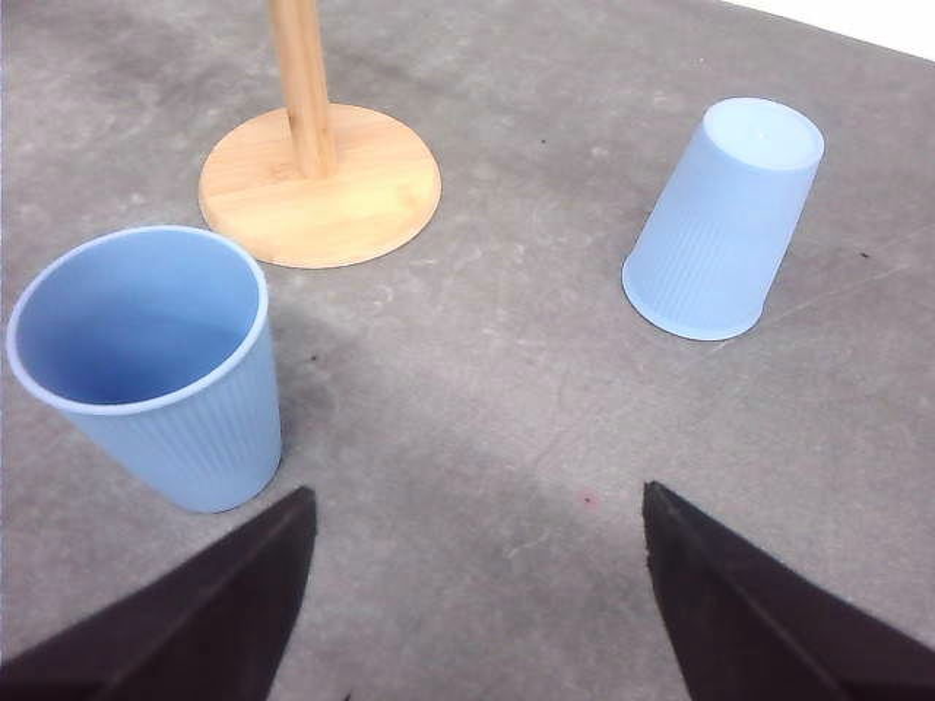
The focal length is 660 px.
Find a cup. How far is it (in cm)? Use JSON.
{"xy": [148, 367], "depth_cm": 28.6}
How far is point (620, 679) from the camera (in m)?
0.27
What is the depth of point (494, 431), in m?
0.33
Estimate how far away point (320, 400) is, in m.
0.34
